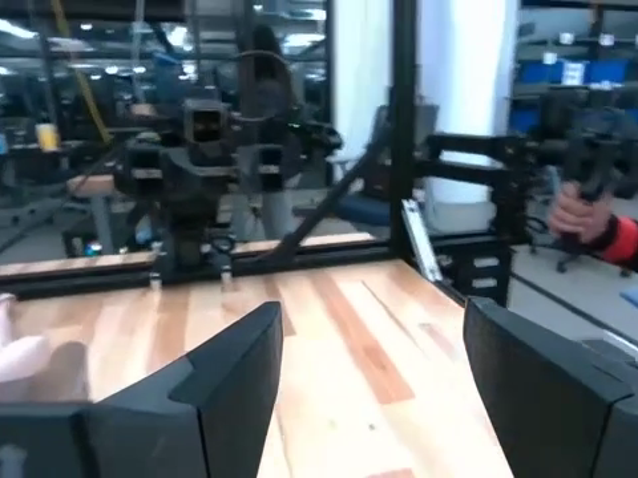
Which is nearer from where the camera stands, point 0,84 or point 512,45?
point 0,84

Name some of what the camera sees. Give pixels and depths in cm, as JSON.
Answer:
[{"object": "table", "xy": [360, 359], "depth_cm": 46.8}]

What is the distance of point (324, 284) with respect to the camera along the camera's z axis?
676 millimetres

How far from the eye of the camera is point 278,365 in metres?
0.099

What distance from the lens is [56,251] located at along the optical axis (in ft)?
11.510

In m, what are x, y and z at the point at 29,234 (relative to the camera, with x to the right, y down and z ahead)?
(-2.654, -0.042, 3.998)

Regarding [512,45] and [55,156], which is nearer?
[55,156]

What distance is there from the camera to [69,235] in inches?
92.14

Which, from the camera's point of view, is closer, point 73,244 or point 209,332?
point 209,332

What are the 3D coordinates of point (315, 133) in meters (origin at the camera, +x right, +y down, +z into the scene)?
(-0.014, -0.478, 1.957)

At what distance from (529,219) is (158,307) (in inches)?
27.44

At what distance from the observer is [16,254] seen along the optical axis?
3.464 meters

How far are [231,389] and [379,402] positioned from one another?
35.9 cm

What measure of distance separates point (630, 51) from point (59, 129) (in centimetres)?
573.9

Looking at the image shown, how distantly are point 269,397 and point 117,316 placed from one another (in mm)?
564

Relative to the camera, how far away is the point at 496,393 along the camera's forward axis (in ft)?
0.287

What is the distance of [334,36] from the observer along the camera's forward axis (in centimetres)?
427.4

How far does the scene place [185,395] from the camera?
0.200ft
